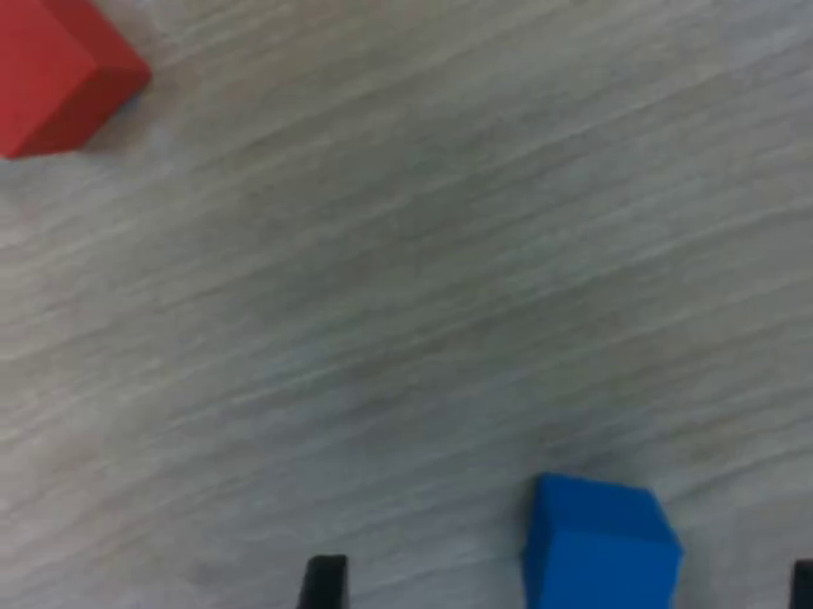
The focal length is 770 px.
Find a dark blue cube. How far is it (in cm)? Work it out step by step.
Location: (602, 548)
Edges: (527, 541), (678, 541)
Size in pixels = 678 - 527 = 151 px
True size: about 3.3 cm
Depth = focal length * true size / size in pixels = 770 * 3.3 / 151 = 16.8 cm
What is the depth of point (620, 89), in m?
0.155
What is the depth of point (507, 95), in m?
0.157
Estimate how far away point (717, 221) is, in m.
0.161
